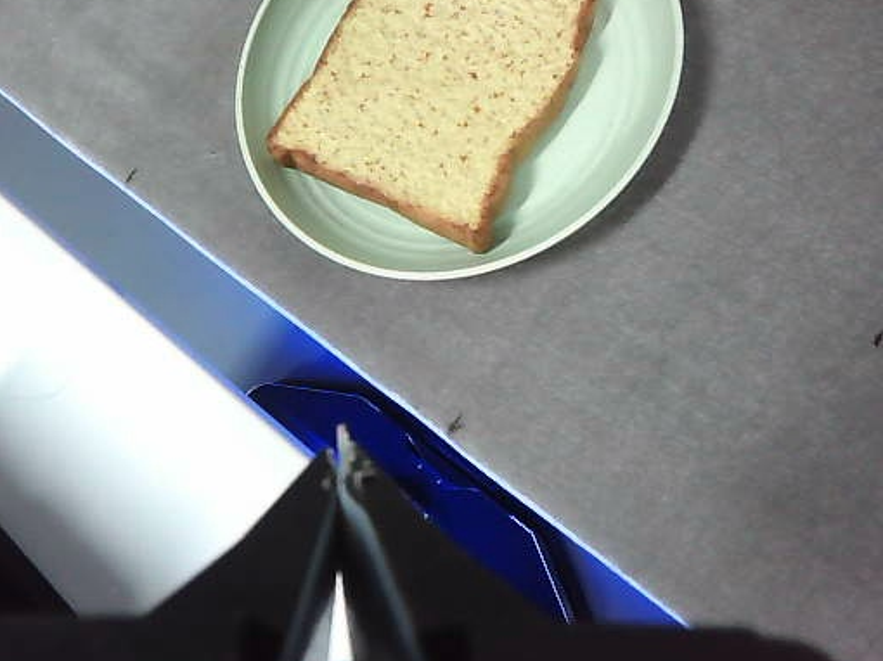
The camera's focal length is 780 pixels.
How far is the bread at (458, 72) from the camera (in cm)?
37.8
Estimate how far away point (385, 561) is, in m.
0.092
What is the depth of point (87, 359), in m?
0.399
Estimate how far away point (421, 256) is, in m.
0.351
